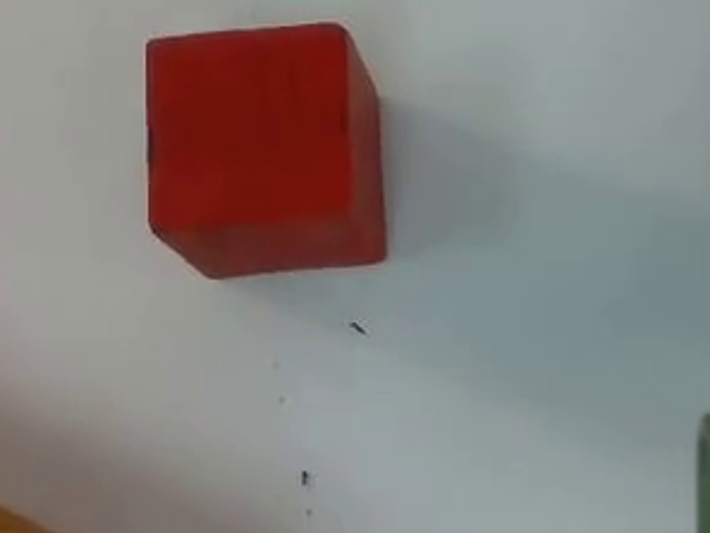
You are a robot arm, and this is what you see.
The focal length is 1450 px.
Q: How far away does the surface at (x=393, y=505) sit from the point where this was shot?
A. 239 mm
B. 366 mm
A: B
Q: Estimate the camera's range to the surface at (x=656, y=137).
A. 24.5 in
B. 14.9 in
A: B
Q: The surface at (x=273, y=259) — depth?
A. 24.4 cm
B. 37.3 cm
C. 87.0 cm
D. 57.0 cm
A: B
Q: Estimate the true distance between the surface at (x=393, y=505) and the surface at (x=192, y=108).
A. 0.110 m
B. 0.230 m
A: A
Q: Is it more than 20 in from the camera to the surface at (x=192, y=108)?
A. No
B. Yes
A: A
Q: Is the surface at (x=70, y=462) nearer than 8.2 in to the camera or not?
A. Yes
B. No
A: B
